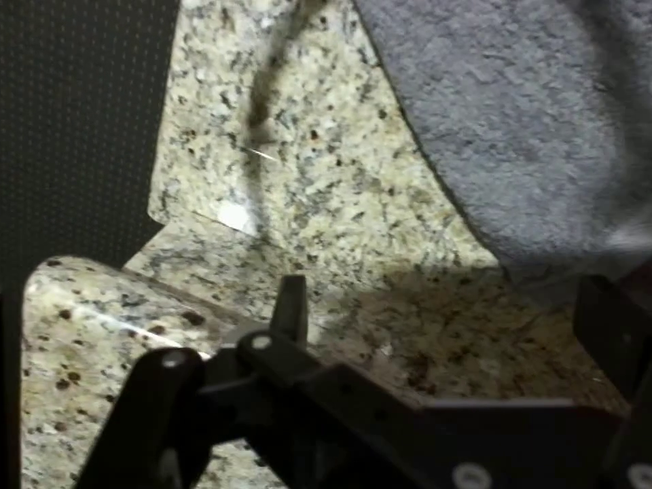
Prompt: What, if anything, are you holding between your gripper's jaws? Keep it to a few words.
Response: Nothing

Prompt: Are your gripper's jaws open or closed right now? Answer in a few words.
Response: Open

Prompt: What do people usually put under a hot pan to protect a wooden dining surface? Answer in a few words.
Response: A trivet or heatproof mat

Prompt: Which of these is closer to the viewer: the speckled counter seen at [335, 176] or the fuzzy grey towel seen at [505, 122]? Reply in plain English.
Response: The fuzzy grey towel is closest.

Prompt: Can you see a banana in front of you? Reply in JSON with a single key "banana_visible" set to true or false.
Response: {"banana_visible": false}

